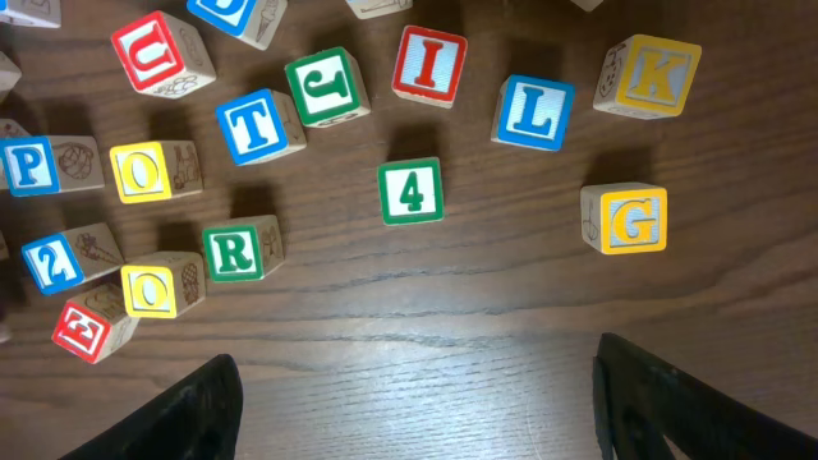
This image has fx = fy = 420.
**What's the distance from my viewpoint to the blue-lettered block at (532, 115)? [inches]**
7.4in

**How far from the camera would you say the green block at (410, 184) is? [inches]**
7.9in

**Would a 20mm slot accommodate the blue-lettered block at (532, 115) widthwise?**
No

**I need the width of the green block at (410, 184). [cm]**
2.9cm

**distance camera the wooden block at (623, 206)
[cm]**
19.3cm

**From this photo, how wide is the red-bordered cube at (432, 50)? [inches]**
1.2in

